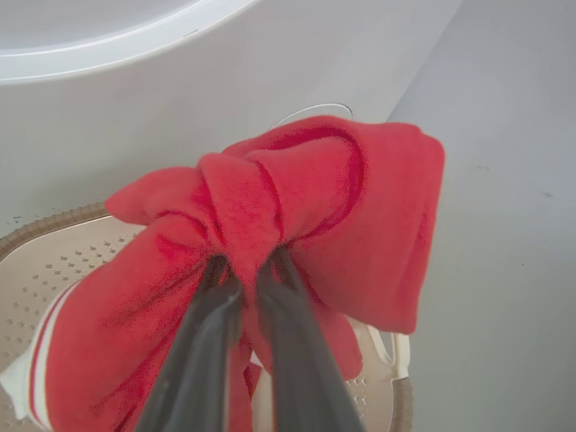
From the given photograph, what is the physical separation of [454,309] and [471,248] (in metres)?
0.09

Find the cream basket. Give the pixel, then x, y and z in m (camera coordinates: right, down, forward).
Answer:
[13, 284], at (-0.222, 0.056, 0.268)

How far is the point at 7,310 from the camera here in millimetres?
265

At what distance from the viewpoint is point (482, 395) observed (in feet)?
1.32

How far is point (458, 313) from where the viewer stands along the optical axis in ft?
1.44

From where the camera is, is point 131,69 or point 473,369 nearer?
point 131,69

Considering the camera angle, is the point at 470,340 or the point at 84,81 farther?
the point at 470,340

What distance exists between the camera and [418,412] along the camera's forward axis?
0.39 m

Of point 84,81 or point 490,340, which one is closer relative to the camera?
point 84,81

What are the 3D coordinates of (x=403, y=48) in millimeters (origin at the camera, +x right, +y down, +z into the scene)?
(101, -148, 321)

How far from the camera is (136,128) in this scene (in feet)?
0.95

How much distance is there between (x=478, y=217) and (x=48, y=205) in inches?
20.42

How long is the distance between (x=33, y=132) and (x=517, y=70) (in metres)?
0.73

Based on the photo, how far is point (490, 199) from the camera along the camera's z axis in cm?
51.2

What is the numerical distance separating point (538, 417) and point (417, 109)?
1.403ft

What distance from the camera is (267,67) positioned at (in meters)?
0.28

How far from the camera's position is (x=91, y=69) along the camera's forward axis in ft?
0.74

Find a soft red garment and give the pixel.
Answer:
[289,213]

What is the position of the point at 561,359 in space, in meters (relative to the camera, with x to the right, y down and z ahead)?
(0.316, 0.166, 0.430)
